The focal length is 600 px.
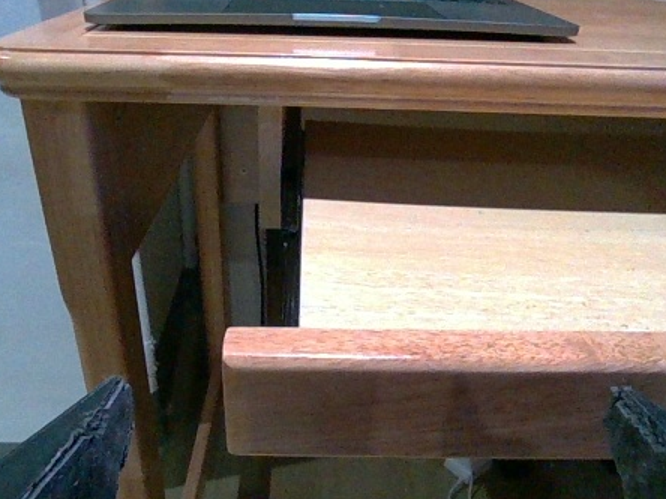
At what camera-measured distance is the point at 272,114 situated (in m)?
0.34

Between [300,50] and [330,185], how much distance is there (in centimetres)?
8.4

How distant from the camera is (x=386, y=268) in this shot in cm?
28.7

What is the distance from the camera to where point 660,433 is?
0.286 feet

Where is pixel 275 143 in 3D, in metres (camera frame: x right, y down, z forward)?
(-0.033, -0.061, 0.345)

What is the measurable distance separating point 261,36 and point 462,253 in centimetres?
16.7

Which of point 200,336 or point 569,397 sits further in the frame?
point 200,336

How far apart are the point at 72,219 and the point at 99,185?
28 mm

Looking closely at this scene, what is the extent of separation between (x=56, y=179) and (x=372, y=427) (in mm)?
245

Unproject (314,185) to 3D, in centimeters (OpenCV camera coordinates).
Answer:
(-1.2, -3.9, 36.9)

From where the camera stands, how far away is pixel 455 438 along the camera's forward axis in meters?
0.22

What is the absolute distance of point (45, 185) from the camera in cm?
34.7

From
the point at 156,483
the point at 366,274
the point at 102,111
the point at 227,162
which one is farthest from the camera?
the point at 227,162

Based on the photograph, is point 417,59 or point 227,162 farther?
point 227,162

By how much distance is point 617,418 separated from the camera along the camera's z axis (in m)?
0.10

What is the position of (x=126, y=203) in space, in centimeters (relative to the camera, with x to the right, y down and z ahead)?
(-13.8, -3.1, 39.9)

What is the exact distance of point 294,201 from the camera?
356mm

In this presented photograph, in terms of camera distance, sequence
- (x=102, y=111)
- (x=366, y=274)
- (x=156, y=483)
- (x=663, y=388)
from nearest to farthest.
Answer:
(x=663, y=388), (x=366, y=274), (x=102, y=111), (x=156, y=483)

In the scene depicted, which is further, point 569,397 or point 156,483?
point 156,483

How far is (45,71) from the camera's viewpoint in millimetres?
297

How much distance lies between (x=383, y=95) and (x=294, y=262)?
0.10m

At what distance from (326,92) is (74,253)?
0.618 feet

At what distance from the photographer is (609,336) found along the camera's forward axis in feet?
0.70
